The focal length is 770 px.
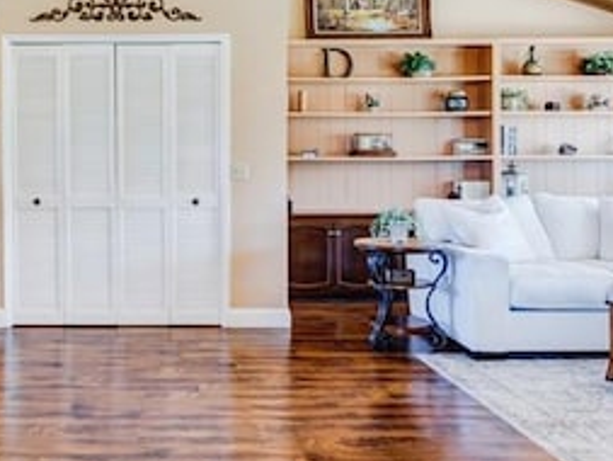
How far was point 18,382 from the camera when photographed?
400 centimetres

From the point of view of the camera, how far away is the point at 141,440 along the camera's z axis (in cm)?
326

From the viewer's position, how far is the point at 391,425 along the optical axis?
3.59 m

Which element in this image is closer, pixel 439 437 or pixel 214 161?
pixel 439 437

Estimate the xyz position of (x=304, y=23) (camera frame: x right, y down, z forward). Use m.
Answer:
(-0.04, -1.90, 6.97)

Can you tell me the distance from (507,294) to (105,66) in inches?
118

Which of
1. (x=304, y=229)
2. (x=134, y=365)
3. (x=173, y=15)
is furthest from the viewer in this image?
(x=304, y=229)

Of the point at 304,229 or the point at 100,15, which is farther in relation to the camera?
the point at 304,229

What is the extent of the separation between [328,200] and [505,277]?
263 cm

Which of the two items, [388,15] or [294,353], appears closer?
[294,353]

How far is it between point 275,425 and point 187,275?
2.17 metres

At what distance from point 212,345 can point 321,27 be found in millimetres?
3341

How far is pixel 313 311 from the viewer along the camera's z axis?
246 inches

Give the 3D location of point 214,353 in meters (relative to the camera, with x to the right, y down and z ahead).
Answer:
(-0.58, 0.74, 4.78)

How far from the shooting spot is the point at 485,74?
7149 millimetres

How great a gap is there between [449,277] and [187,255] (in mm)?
1765

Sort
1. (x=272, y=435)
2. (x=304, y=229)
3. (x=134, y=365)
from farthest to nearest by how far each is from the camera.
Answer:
(x=304, y=229)
(x=134, y=365)
(x=272, y=435)

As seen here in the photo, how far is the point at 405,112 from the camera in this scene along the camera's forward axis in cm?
708

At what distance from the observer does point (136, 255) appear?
541 cm

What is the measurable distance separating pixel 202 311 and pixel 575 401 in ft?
8.17

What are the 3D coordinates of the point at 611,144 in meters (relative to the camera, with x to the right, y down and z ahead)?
(2.69, -0.81, 7.46)

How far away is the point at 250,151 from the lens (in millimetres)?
5467

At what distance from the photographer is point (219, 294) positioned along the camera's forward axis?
5534 millimetres
